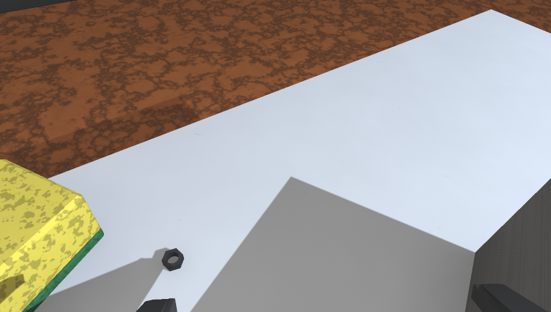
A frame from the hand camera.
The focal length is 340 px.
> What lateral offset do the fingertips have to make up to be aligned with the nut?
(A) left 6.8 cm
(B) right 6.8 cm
A
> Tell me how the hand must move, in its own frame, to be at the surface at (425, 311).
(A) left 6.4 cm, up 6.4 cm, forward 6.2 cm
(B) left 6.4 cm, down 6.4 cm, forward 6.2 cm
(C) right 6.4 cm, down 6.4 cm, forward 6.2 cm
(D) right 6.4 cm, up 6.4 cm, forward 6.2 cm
C
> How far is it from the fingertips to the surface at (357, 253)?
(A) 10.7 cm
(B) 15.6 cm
A
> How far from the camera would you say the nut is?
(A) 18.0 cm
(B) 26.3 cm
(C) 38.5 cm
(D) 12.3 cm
A
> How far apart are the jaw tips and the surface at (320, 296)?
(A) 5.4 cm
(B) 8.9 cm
B
